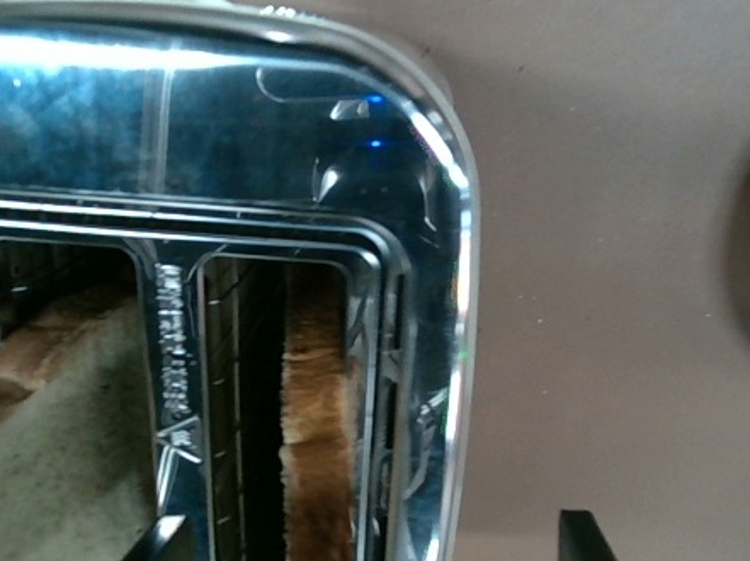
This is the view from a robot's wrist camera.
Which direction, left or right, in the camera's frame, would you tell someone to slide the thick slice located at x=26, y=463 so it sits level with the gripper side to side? right
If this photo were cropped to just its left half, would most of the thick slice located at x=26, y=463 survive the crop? yes
